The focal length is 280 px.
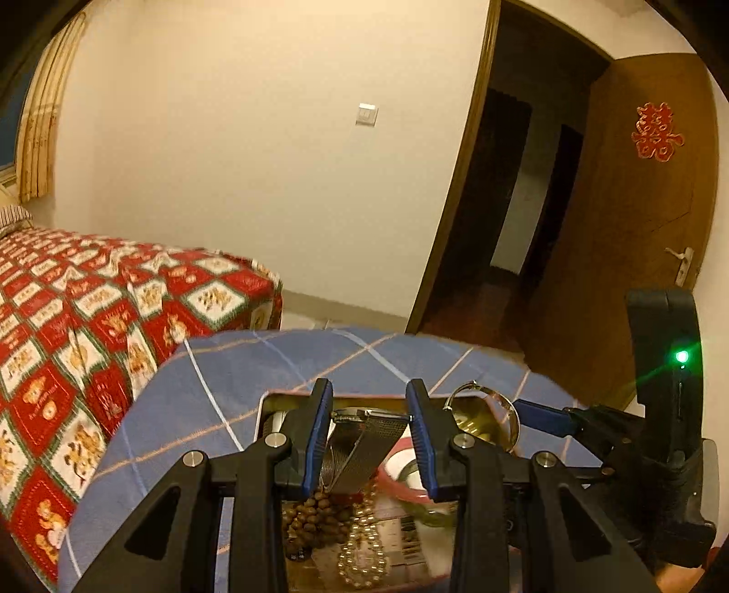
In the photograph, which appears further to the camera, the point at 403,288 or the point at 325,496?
the point at 403,288

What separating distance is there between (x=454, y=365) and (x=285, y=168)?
3.941 feet

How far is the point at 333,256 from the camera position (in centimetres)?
135.6

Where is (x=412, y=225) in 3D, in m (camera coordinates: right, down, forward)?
(0.213, -0.417, 1.266)

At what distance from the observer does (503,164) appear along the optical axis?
2.404 meters

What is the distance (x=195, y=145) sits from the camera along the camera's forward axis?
3.469 ft

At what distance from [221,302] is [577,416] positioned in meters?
0.428

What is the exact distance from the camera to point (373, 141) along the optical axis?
1082mm

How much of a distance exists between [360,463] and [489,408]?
0.165 m

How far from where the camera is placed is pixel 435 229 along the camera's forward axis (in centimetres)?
126.9

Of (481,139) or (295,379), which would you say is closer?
(295,379)

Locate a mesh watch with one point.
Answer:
[360,449]

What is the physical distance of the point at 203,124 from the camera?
1006mm

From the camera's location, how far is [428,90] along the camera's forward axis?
3.086ft

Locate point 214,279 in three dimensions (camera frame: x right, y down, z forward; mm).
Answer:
(-254, -57, 415)

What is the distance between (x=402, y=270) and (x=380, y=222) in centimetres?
26.8

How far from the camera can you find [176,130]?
999mm

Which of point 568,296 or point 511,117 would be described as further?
point 511,117
